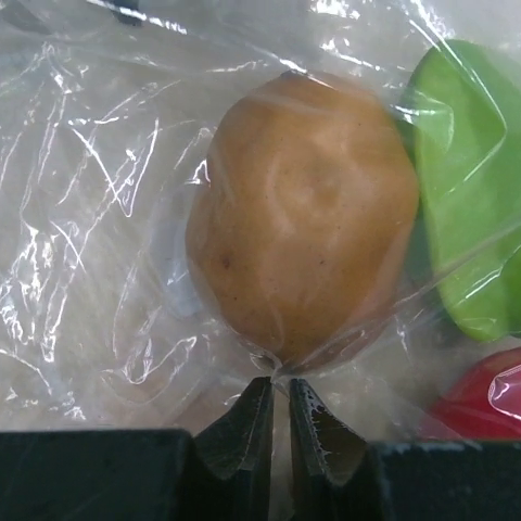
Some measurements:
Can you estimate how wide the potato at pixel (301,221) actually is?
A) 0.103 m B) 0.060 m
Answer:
B
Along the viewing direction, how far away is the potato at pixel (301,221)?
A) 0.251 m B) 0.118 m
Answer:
B
